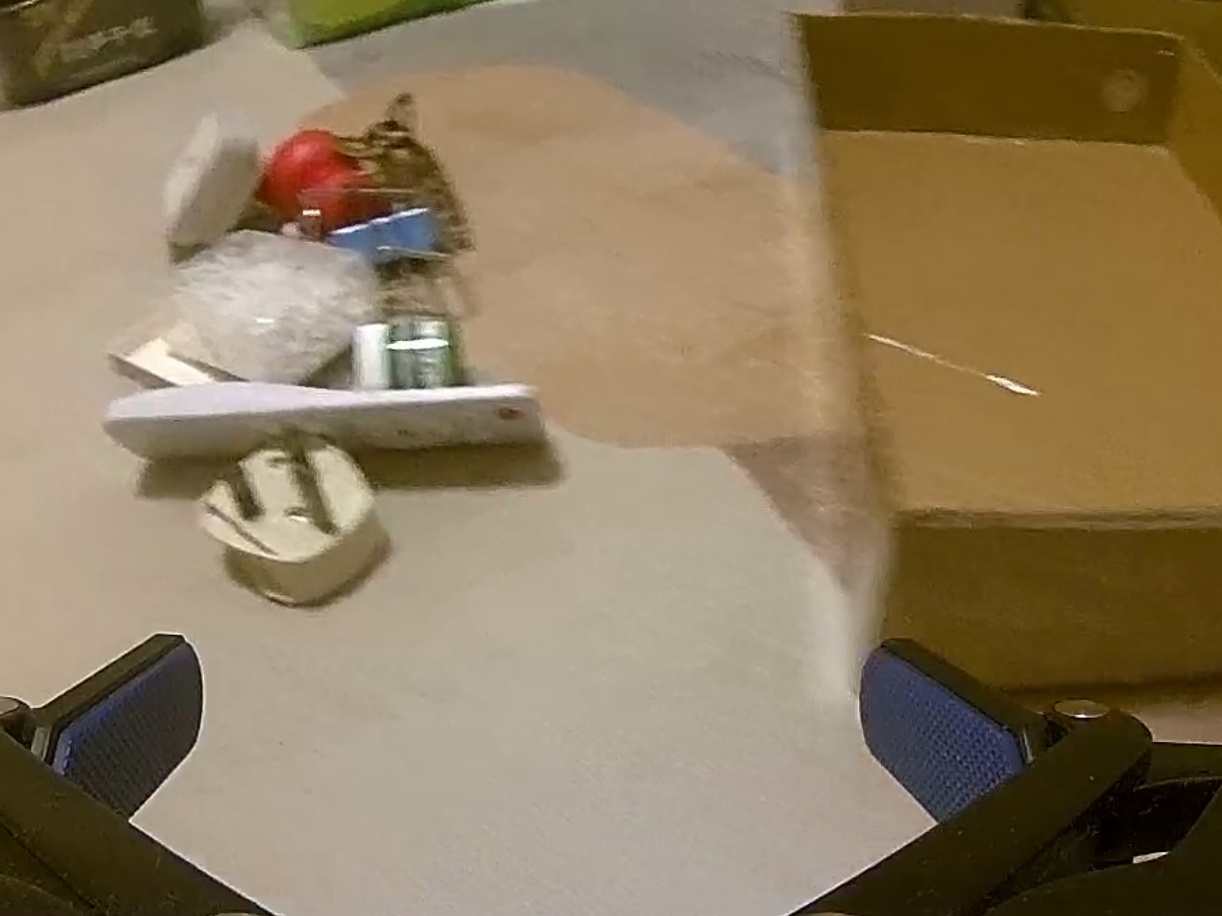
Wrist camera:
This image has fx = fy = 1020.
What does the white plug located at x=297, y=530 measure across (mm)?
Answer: 48 mm.
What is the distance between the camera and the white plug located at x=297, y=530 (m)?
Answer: 0.288 m.
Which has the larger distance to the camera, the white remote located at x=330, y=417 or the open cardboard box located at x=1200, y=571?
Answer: The white remote.
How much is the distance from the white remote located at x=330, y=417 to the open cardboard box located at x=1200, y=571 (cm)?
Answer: 25.1 cm.
